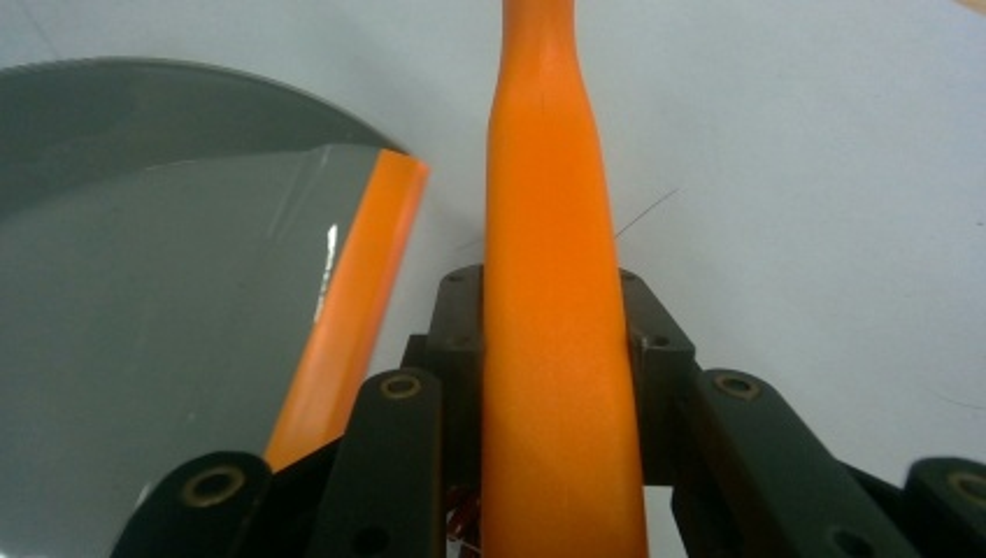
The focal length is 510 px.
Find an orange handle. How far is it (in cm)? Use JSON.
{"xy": [563, 494], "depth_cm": 6.8}
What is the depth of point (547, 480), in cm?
6.9
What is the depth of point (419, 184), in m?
0.17
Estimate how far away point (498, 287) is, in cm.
8.6
